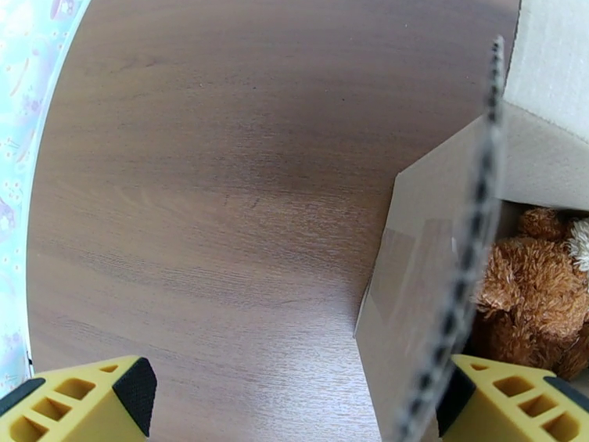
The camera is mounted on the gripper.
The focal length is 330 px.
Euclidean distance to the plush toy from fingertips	7.0 inches.
